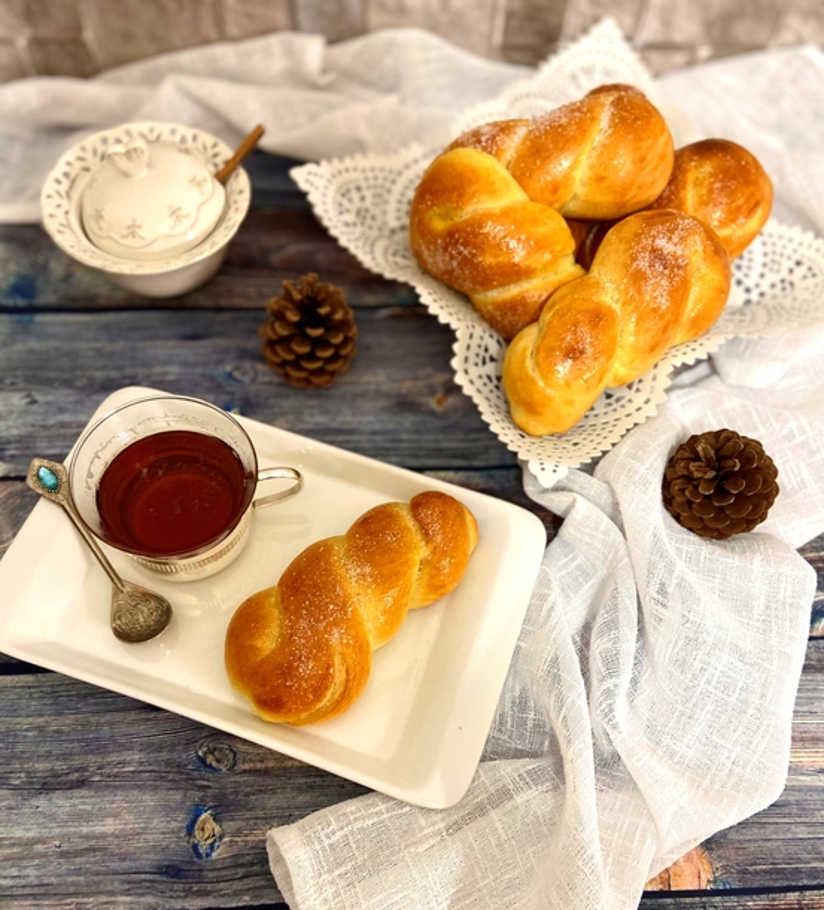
Q1. If I drew a straight line from the silver teaspoon at (125, 595) to the ceramic lid at (151, 200), how long would it be? Tell me briefly.
A1. ~8.8 inches

Q2. The sugar bowl at (146, 206) width? Tell me briefly.
A2. Around 4.6 inches, I'd say.

Q3. I'd like the distance from the camera to the white ceramic bowl at (133, 270). Tell me briefly.
A3. Looks like 27.1 inches.

Q4. Depth of the ceramic lid at (151, 200) from the viewer? Tell me briefly.
A4. Roughly 27.3 inches from the viewpoint.

Q5. Does the width of the ceramic lid at (151, 200) exceed 2 inches? Answer yes or no.
A5. Yes.

Q6. How wide must the gripper open to fit around the white ceramic bowl at (133, 270)? Tell me briefly.
A6. The white ceramic bowl at (133, 270): about 4.6 inches.

Q7. Distance of the sugar bowl at (146, 206) relative to the white ceramic bowl at (133, 270)? Tell me briefly.
A7. Estimated: 1.5 inches.

